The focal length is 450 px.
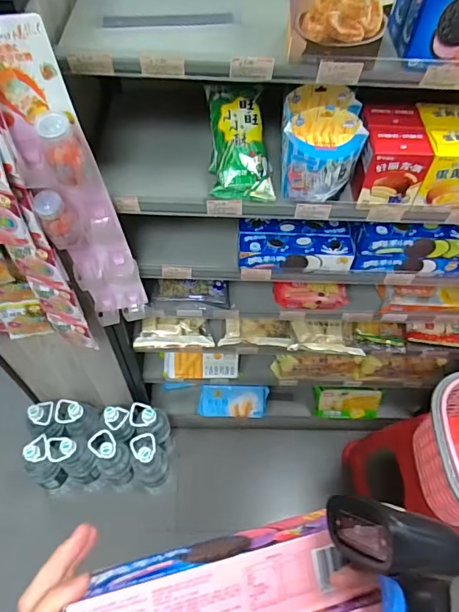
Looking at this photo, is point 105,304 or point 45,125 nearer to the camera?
point 45,125

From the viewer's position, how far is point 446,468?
0.849m

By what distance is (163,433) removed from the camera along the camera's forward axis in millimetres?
1380

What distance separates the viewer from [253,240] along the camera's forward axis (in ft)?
2.709

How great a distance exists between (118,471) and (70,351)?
1.593 ft

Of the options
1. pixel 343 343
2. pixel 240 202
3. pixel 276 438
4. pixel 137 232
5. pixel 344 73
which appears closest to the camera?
pixel 344 73

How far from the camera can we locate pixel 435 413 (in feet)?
2.956

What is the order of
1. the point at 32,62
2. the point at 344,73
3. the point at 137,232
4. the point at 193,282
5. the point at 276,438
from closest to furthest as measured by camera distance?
the point at 32,62 < the point at 344,73 < the point at 137,232 < the point at 193,282 < the point at 276,438

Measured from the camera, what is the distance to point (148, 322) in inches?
43.44

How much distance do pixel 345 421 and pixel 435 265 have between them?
2.518 ft

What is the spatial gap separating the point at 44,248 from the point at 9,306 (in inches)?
10.47

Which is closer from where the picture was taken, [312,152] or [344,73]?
[344,73]

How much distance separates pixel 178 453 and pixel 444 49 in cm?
132.5

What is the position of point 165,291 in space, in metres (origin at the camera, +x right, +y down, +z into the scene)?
(-0.140, -0.031, 0.972)

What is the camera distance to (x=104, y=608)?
27.3 centimetres

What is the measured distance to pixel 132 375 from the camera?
1.198m

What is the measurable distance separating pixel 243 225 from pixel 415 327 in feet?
1.870

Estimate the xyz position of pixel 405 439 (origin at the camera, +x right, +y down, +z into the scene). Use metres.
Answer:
(0.465, 0.353, 1.178)

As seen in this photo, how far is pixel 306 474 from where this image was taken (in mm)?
1734

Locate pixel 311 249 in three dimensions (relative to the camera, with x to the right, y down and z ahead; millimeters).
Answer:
(151, -104, 821)

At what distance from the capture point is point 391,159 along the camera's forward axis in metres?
0.633

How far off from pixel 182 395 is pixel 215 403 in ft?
0.432

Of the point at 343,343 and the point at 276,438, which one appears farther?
the point at 276,438
